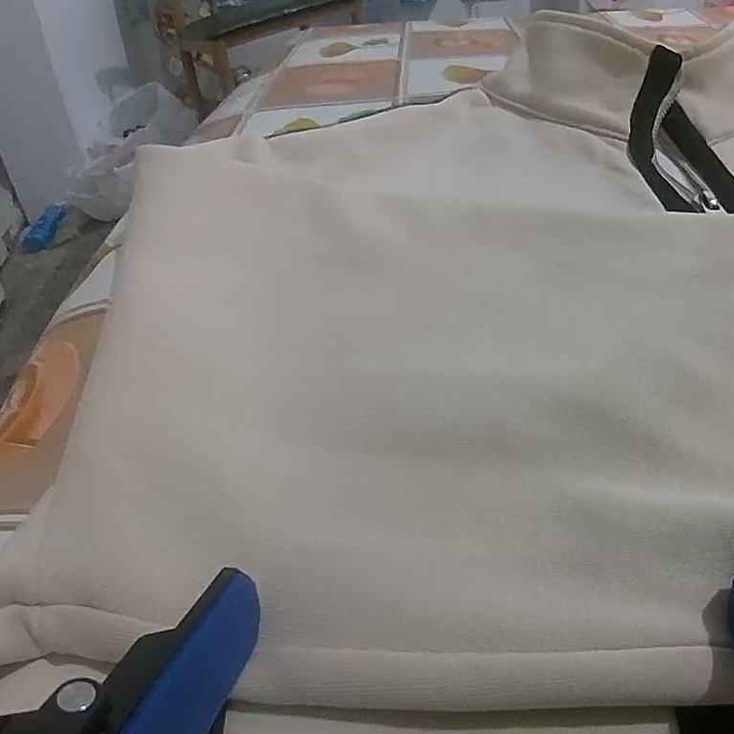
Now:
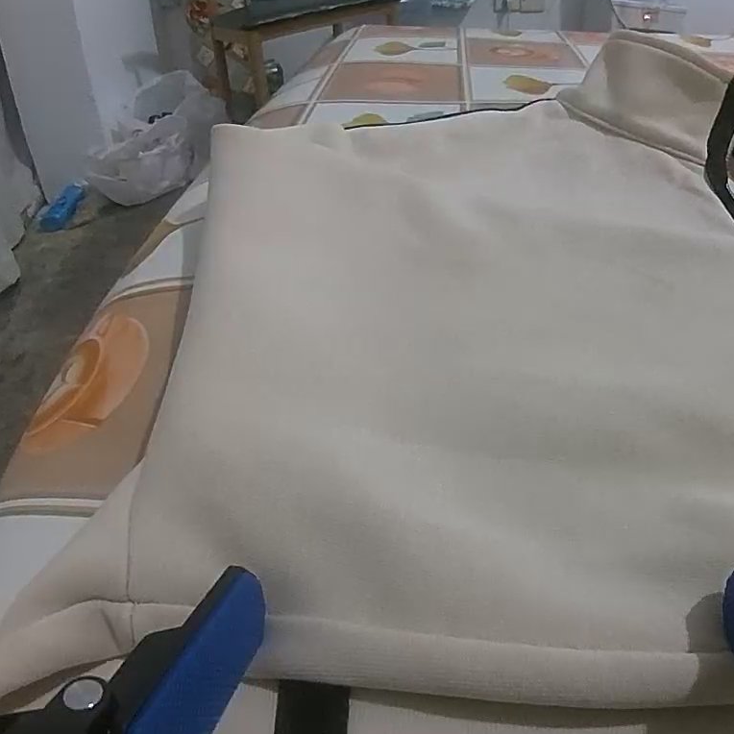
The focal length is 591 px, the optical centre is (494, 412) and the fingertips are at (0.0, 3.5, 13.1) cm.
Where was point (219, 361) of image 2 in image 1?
[126, 377]
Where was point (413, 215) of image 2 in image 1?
[323, 218]
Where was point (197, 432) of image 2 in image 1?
[107, 448]
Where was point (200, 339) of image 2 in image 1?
[108, 359]
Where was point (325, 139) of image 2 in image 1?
[245, 150]
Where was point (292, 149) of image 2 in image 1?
[204, 164]
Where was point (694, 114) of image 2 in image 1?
[616, 90]
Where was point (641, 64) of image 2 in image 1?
[561, 44]
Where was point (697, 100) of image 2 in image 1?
[619, 75]
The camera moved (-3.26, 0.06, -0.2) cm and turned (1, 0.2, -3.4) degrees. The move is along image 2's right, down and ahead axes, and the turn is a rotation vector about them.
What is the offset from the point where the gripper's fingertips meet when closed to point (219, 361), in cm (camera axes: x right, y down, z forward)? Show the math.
In image 1: (126, 377)
Lens distortion: too large to triangulate
Estimated depth ~ 15.6 cm
Right of the camera ~ -7.9 cm
Down from the camera ~ -1.4 cm
From the fingertips = (right, down, depth) - fingertips = (-7.9, -1.4, 15.6) - (0.0, 3.5, 13.1) = (-7.9, -4.9, 2.5) cm
Between the fingers? no
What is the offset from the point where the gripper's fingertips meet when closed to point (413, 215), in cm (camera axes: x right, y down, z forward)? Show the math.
In image 1: (323, 218)
Lens distortion: too large to triangulate
Estimated depth ~ 21.3 cm
Right of the camera ~ -3.1 cm
Down from the camera ~ -7.4 cm
From the fingertips = (right, down, depth) - fingertips = (-3.1, -7.4, 21.3) - (0.0, 3.5, 13.1) = (-3.1, -10.9, 8.2) cm
Between the fingers? no
